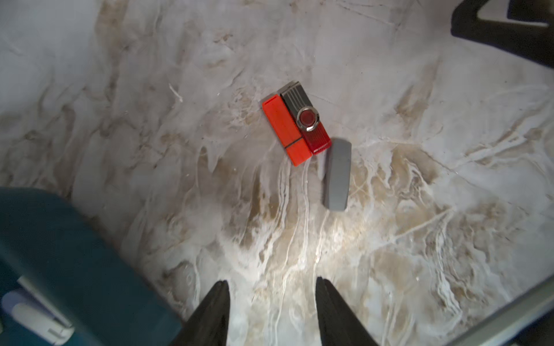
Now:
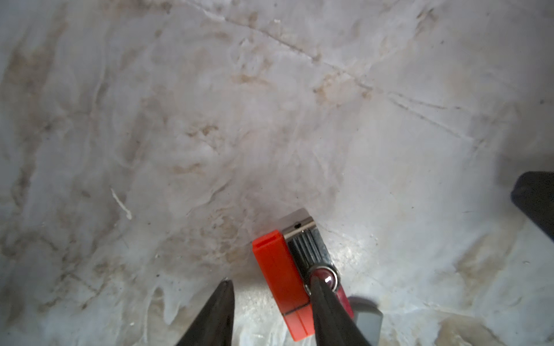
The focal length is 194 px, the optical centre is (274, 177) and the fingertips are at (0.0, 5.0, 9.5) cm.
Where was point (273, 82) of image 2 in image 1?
[264, 2]
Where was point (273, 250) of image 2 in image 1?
[275, 105]
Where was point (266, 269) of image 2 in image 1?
[271, 119]
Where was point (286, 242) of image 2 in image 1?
[283, 98]
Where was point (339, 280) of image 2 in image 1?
[319, 118]
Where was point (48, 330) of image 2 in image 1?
[133, 186]
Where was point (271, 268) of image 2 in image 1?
[275, 117]
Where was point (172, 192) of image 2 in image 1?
[207, 81]
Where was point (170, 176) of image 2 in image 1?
[205, 70]
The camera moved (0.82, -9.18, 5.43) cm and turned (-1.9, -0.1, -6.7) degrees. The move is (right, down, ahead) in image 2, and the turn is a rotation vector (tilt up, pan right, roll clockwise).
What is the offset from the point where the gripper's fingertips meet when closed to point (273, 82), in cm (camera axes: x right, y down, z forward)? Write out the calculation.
In image 1: (264, 2)
Lens distortion: small, but non-square pixels can throw off triangulation
Depth ≈ 9.7 cm
Right of the camera ≈ 0.0 cm
Down from the camera ≈ -4.5 cm
From the fingertips = (right, down, depth) - fingertips = (0.0, -4.5, 9.7) - (0.0, 5.0, 9.5) = (0.0, -9.5, 0.2) cm
Between the fingers? no
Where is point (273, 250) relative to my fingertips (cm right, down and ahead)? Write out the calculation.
In image 1: (275, 105)
Lens distortion: small
Corrected for the turn = (275, 105) rotated by (1.9, 0.1, 6.7) degrees = (284, 98)
Disparity in y = 98 - 250 = -152 px
Pixels from centre = 98 - 177 = -79 px
Depth = (focal length × move down - pixels from centre × move ahead) / disparity = (194 × (-9.18) - (-79) × 5.43) / (-152) = (-1780.92 - (-428.97)) / (-152) = -1351.95 / (-152) = 8.9 cm
Right of the camera ≈ 0.0 cm
Down from the camera ≈ 3.1 cm
From the fingertips = (right, down, depth) - fingertips = (0.0, 3.1, 8.9) - (0.0, 5.0, 9.5) = (0.0, -1.9, -0.6) cm
Between the fingers? no
